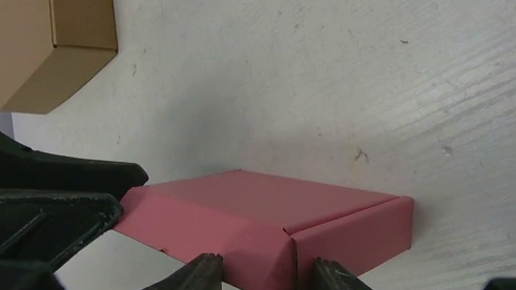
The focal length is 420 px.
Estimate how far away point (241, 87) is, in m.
0.28
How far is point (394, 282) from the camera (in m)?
0.20
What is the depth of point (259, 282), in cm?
13.2
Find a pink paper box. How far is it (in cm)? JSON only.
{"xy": [269, 223], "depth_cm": 14.5}
